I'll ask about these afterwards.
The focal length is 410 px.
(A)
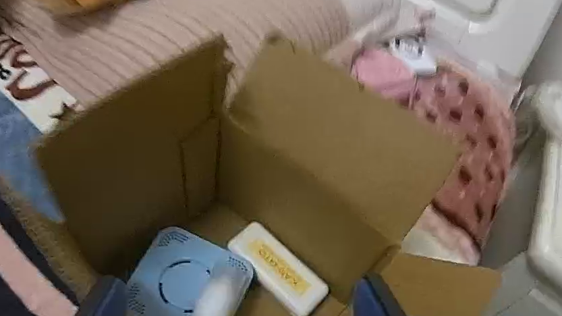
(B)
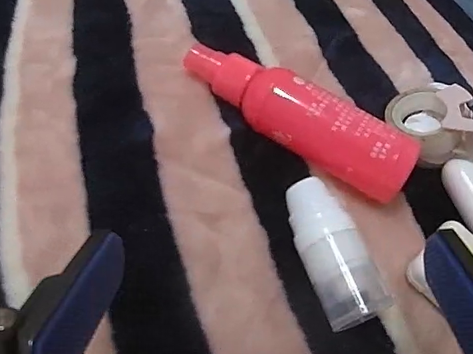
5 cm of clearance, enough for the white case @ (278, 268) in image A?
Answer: yep
